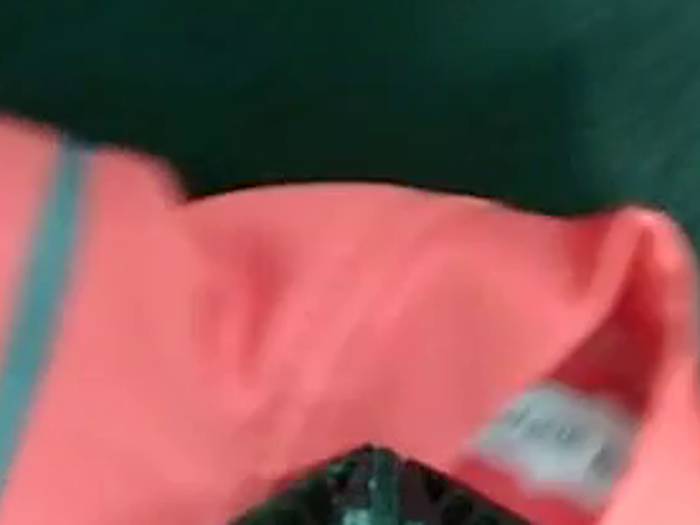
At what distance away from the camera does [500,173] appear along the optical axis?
0.14 meters

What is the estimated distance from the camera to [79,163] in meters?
0.14

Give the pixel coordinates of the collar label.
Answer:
(549,445)

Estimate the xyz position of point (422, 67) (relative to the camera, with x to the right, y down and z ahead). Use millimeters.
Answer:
(8, -23, 134)

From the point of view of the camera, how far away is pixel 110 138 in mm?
140

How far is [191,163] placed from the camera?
0.458ft

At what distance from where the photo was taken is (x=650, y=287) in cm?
12.8

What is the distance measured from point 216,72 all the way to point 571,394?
0.06m

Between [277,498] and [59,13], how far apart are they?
2.39 inches

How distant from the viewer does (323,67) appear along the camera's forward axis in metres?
0.14

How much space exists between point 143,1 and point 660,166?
2.47 inches

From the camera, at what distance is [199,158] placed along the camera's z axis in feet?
0.46

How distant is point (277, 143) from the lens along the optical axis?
0.452ft

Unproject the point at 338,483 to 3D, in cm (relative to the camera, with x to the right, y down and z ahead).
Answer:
(-0.1, 2.4, 12.5)
